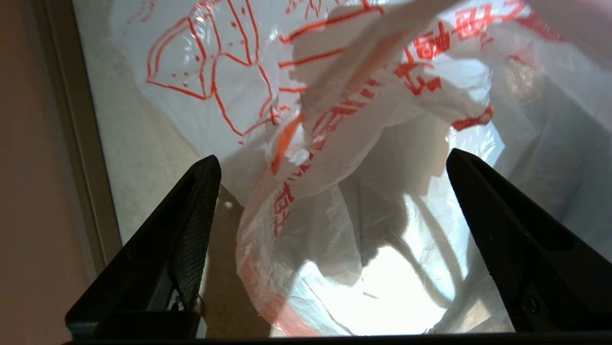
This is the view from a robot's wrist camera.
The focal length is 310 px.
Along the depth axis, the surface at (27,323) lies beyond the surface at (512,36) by 64 mm.
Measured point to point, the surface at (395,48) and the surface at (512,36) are 86 mm apart.
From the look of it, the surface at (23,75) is 301 mm from the camera.
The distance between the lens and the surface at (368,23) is 240 mm.
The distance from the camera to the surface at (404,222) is 278 mm.
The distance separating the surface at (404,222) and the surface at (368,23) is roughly 167 mm.
